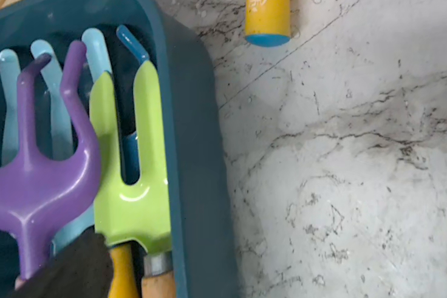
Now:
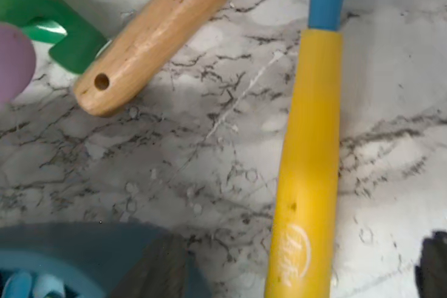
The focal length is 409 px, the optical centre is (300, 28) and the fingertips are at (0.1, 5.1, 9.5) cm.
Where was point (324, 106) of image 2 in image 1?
out of view
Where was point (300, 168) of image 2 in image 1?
out of view
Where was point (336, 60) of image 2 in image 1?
out of view
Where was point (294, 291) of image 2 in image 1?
[259, 13]
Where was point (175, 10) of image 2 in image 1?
out of view
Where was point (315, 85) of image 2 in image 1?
out of view
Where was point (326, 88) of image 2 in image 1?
out of view
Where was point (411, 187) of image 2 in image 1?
out of view
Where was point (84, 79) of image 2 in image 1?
out of view
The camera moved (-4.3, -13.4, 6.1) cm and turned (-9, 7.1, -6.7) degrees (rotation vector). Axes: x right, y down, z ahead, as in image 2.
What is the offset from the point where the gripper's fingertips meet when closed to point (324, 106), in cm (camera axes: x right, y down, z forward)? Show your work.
Match in image 1: out of view, so can't triangulate
Depth by eye ≈ 15.7 cm
Right of the camera ≈ 0.9 cm
Down from the camera ≈ 2.8 cm
From the fingertips = (right, down, depth) - fingertips = (0.9, 2.8, 15.7) - (0.1, 5.1, 9.5) = (0.8, -2.3, 6.2) cm
Would the fingertips close on that exact spot? no
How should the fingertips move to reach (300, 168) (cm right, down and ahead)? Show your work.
Match in image 1: out of view, so can't triangulate
Depth by eye ≈ 15.3 cm
Right of the camera ≈ 0.0 cm
Down from the camera ≈ 4.9 cm
From the fingertips = (right, down, depth) - fingertips = (0.0, 4.9, 15.3) - (0.1, 5.1, 9.5) = (-0.1, -0.2, 5.8) cm
Would the fingertips close on that exact spot? no
